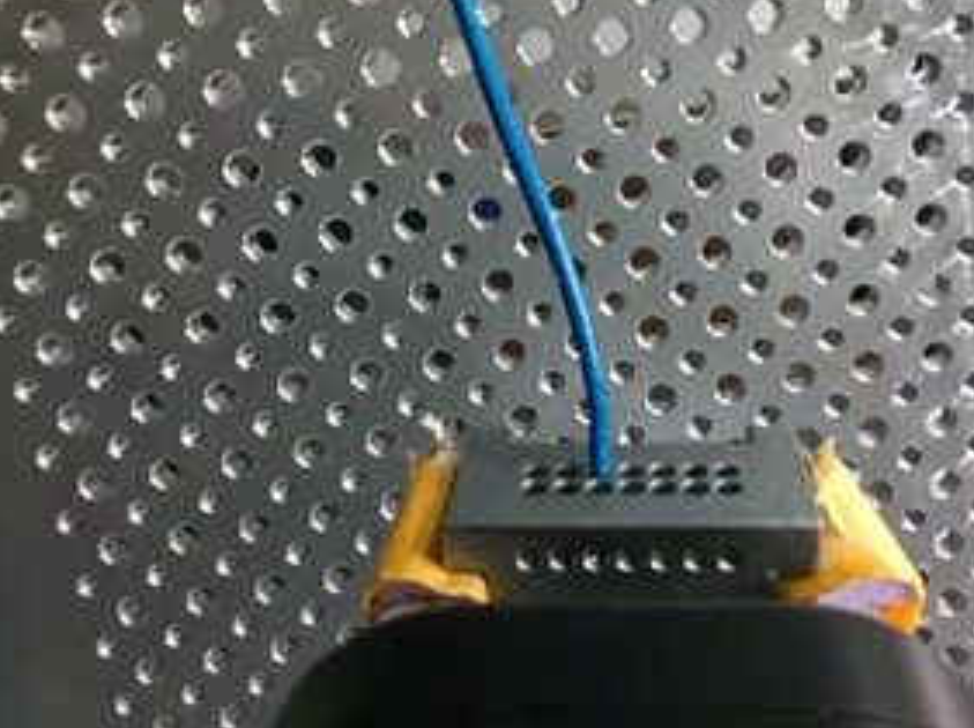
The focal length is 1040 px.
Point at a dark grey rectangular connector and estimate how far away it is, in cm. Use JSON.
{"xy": [694, 528], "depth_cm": 12.0}
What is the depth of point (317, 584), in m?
0.308
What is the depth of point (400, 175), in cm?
27.6
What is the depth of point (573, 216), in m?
0.282
